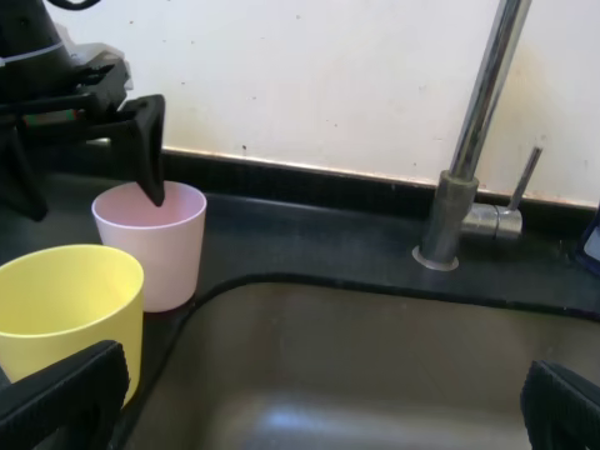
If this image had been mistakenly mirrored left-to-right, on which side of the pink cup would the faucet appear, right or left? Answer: Left
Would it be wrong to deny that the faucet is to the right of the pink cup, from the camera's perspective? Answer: Yes
